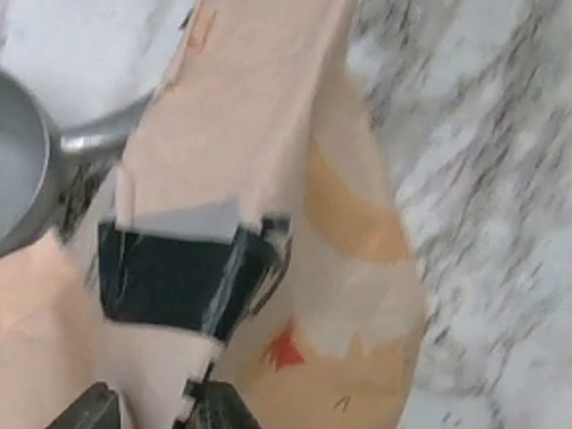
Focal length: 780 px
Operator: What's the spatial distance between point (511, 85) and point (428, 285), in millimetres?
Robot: 91 mm
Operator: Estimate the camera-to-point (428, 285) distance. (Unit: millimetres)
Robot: 305 mm
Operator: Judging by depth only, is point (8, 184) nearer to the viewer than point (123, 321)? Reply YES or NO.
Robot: NO
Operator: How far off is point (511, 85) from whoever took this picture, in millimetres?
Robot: 333 mm
